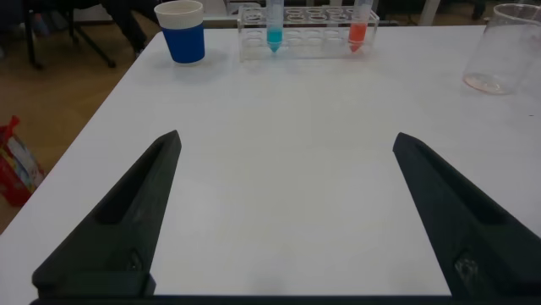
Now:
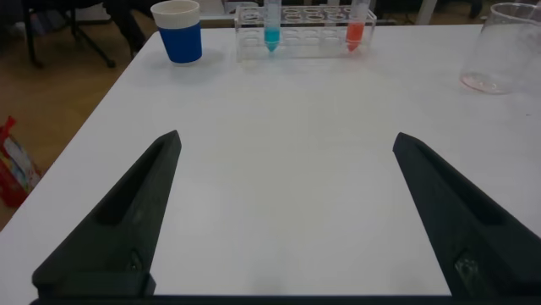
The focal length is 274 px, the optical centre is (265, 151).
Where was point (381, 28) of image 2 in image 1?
[384, 29]
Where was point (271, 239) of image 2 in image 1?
[274, 238]
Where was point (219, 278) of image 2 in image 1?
[221, 276]
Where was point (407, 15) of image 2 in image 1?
[409, 16]
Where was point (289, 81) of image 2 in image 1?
[292, 82]
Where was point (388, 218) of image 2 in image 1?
[390, 218]
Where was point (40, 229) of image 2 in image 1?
[45, 227]
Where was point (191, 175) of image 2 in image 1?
[194, 175]
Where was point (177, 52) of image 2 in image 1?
[181, 52]
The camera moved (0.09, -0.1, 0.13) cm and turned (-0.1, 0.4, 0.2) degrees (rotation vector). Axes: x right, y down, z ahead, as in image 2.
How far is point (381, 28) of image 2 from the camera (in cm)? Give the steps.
Same point in image 1: (384, 29)
Lens distortion: small
Without the rotation = (384, 29) rotated by (0.1, -0.4, -0.2) degrees = (381, 28)
Parallax in x = 381 - 381 = 0 px, too small to triangulate
Depth ≈ 61.1 cm
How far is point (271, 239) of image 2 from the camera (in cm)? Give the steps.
Same point in image 1: (274, 238)
Lens distortion: small
Without the rotation = (274, 238) rotated by (0.1, -0.4, -0.2) degrees = (272, 237)
Parallax in y = 237 - 239 = -2 px, too small to triangulate
Depth ≈ 24.7 cm
